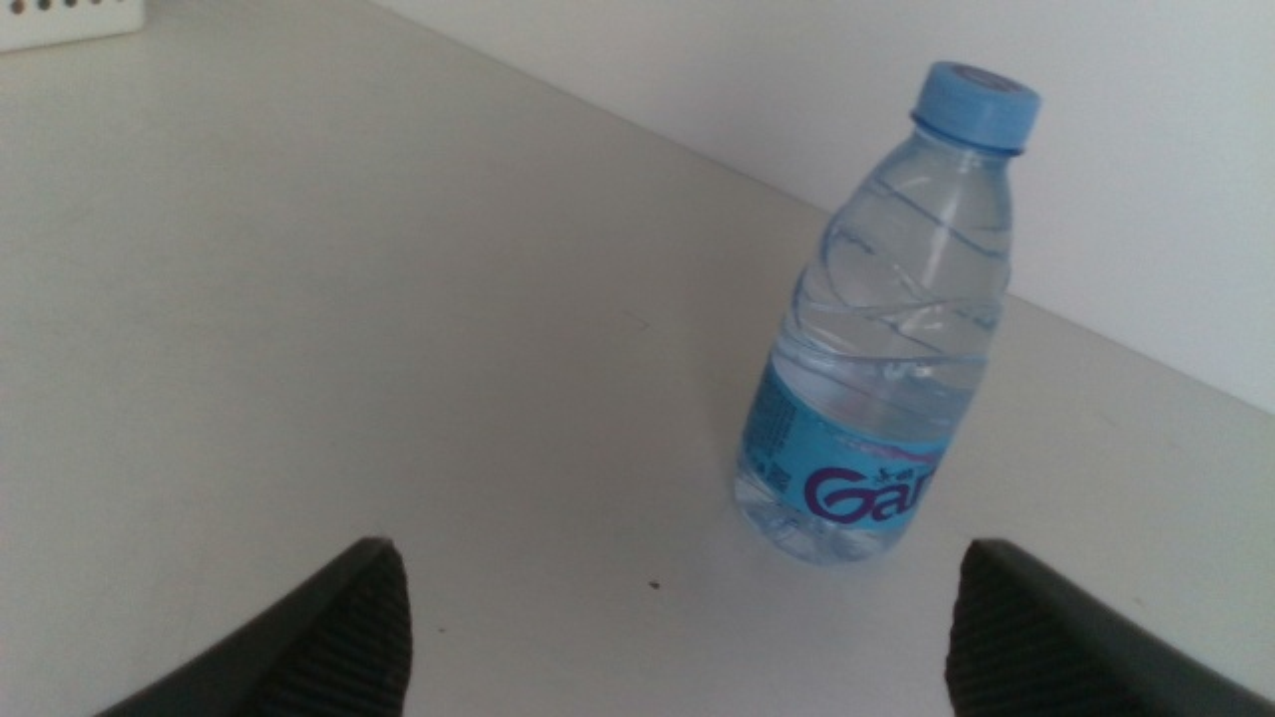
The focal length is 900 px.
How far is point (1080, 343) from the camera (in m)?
0.519
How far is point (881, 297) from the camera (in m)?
0.259
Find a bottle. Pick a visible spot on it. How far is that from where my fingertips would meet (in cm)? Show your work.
Where the fingertips would meet: at (680, 606), depth ~ 11.9 cm
Bottle: at (889, 317), depth ~ 26.0 cm
Ahead = object depth - fingertip depth = 26.0 - 11.9 = 14.1 cm
Right of the fingertips ~ 6.9 cm
Down from the fingertips ~ -4.5 cm
Straight-line distance = sqrt(ahead**2 + right**2 + down**2) = sqrt(14.1**2 + 6.9**2 + (-4.5)**2) = 16.3 cm
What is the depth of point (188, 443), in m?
0.297
